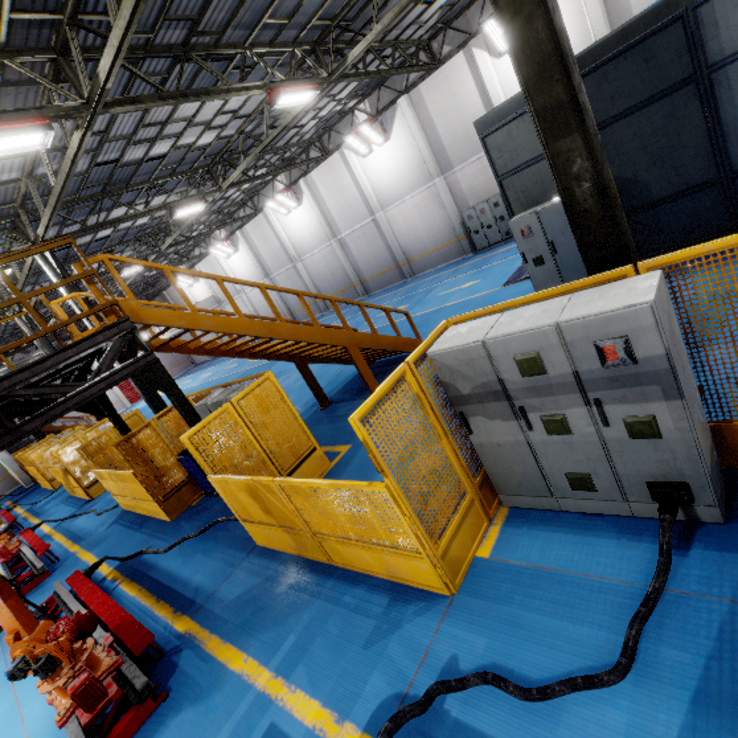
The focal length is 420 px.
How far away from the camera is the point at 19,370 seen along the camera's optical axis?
219 inches

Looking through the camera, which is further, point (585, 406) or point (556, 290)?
point (556, 290)

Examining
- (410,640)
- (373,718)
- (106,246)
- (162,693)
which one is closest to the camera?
(373,718)

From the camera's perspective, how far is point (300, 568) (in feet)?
19.8

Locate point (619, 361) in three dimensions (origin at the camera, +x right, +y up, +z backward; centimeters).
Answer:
(200, 6, -334)

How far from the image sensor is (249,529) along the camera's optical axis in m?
7.05

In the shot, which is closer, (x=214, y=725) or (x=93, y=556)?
(x=214, y=725)

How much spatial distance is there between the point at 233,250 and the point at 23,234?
61.5 feet

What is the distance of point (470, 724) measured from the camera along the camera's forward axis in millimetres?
3256

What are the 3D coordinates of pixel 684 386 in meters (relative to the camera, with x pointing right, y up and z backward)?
(2.50, -0.14, -3.31)

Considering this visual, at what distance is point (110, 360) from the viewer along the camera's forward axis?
20.7 feet

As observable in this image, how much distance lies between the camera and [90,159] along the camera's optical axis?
41.8 feet

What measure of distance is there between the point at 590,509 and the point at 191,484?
29.9 feet

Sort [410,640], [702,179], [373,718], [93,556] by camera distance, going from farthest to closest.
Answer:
[93,556] → [702,179] → [410,640] → [373,718]

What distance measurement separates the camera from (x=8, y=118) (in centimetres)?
741

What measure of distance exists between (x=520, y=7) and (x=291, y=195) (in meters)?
24.8

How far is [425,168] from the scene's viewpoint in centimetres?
2093

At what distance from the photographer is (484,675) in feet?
11.3

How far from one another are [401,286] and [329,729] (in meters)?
22.2

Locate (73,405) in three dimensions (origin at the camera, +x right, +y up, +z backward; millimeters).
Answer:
(-4090, -504, -5928)

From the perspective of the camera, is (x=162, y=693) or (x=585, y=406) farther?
(x=162, y=693)

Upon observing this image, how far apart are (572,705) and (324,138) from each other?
83.6ft

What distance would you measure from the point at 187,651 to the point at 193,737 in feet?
4.55
